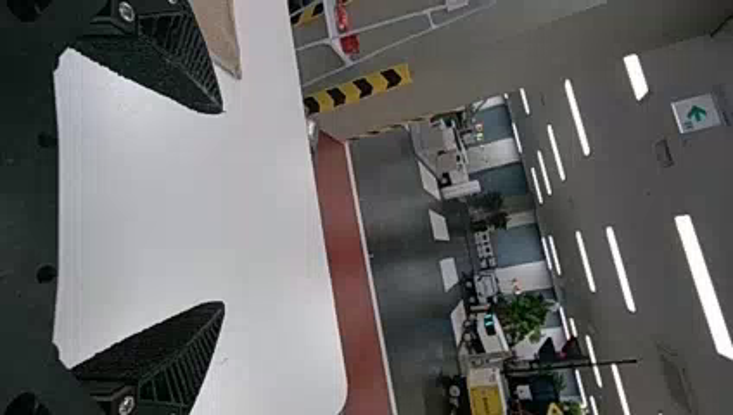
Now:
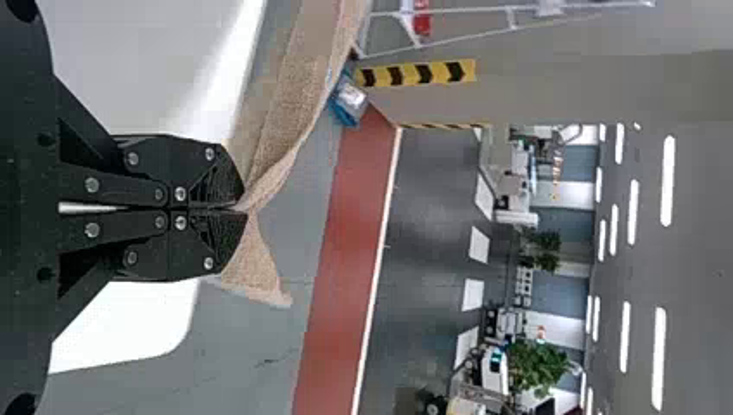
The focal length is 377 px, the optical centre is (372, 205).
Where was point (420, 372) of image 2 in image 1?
[432, 359]
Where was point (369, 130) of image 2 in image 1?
[324, 154]
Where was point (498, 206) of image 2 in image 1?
[442, 184]
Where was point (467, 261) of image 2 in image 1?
[434, 244]
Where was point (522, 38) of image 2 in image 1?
[444, 34]
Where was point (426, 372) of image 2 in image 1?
[436, 358]
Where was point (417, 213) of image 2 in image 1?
[383, 215]
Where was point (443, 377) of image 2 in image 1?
[451, 357]
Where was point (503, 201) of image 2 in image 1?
[445, 178]
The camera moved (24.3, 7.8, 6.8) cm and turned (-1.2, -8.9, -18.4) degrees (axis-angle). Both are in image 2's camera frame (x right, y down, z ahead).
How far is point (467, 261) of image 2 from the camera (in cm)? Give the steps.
Match in image 1: (434, 244)
Lens distortion: small
Without the rotation = (434, 244) rotated by (1.2, 8.9, 18.4) degrees = (480, 265)
Disparity in x = 480 - 467 = 13 px
Pixels from centre = 480 - 372 = 108 px
Depth = (focal length * move right - pixels from centre * move ahead) / disparity = (377 * 24.3 - 108 * 6.8) / 13 = (9161.1 - 734.4) / 13 = 8426.7 / 13 = 648.2 cm
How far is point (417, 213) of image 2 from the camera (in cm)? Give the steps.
Match in image 1: (383, 215)
Lens distortion: small
Without the rotation = (383, 215) rotated by (1.2, 8.9, 18.4) degrees = (439, 220)
Disparity in x = 439 - 417 = 22 px
Pixels from centre = 439 - 372 = 67 px
Depth = (focal length * move right - pixels from centre * move ahead) / disparity = (377 * 24.3 - 67 * 6.8) / 22 = (9161.1 - 455.6) / 22 = 8705.5 / 22 = 395.7 cm
